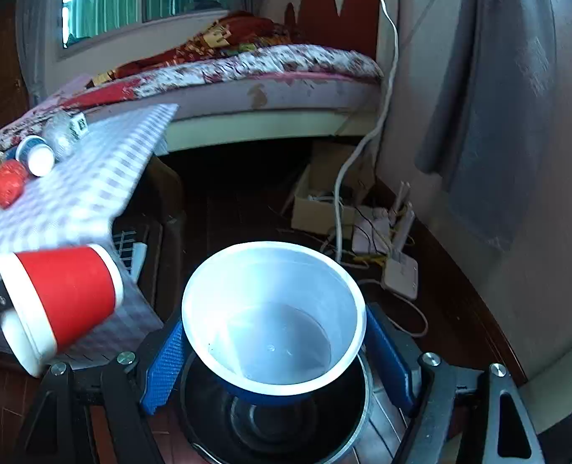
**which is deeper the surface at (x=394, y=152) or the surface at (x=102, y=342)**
The surface at (x=394, y=152)

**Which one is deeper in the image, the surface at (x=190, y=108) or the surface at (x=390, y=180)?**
The surface at (x=390, y=180)

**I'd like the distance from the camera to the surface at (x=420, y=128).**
About 27.5 in

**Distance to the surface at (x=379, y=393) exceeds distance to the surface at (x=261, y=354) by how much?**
About 12.8 in

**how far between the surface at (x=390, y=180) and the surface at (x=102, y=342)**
About 38.9 in

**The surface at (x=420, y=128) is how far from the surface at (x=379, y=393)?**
About 29.8 in

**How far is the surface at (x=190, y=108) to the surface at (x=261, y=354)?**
About 28.5 in

